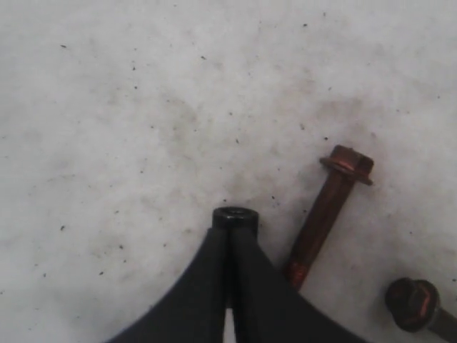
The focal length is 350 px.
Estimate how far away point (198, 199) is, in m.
0.14
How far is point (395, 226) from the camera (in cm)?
14.4
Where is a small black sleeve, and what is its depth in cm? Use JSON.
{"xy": [234, 216], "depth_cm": 13.3}
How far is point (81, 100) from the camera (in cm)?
14.3
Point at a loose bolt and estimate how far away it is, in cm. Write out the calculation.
Position in the image: (325, 211)
Edge pixels: (289, 254), (358, 153)
Size in the image = √((358 − 289)² + (254 − 153)²) = 122 px
True size ≈ 4.9 cm
Distance = focal length × true size ÷ size in the image = 350 × 4.9 ÷ 122 = 14.1 cm
